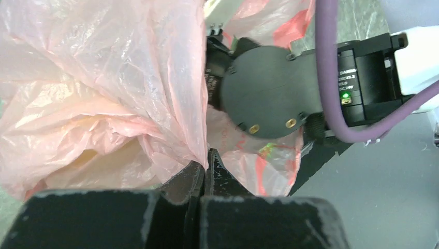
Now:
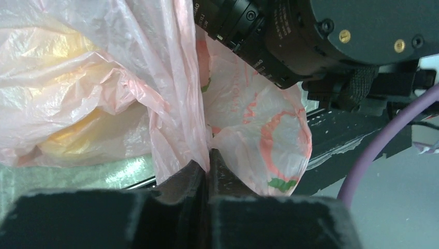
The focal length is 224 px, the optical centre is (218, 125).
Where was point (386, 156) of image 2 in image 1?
[339, 153]
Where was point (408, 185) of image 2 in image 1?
[366, 175]
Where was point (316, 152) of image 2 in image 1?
hidden
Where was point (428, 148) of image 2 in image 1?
[371, 139]
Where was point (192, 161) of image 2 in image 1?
on the gripper
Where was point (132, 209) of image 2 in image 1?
on the gripper
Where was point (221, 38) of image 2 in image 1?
moved
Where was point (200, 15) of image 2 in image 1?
moved
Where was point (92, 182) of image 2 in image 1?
hidden
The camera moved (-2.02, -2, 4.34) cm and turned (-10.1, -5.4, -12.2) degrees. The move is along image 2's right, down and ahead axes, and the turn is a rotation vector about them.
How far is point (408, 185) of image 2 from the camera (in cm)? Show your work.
Match in image 1: (366, 175)
Lens distortion: small
Without the rotation = (366, 175) rotated by (10.1, 5.4, 12.2) degrees = (381, 170)
Shift in x = 381 - 408 = -27 px
Pixels from centre = 381 - 218 = 163 px
Depth = (focal length × move right - pixels from centre × move ahead) / shift = (224 × (-2.02) - 163 × 4.34) / (-27) = (-452.48 - 707.42) / (-27) = -1159.9 / (-27) = 43.0 cm
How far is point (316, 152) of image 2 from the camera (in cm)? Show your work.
Match in image 1: hidden, so can't triangulate
Depth ≈ 33.5 cm
